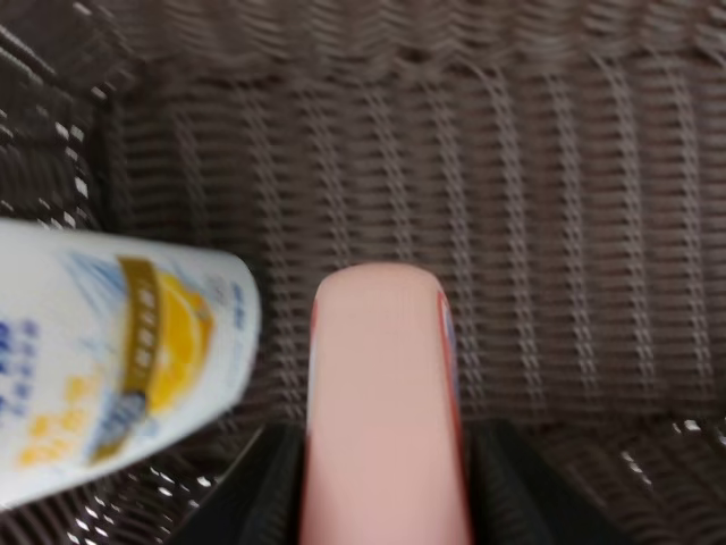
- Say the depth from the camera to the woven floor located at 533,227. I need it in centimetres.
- 25.3 centimetres
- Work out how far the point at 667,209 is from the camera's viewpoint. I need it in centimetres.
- 25.4 centimetres
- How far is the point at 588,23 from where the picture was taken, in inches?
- 9.0 inches
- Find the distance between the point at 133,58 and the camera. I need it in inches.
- 9.3 inches
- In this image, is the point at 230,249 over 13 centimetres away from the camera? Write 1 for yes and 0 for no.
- 1
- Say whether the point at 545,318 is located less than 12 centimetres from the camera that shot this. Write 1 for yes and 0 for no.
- 0
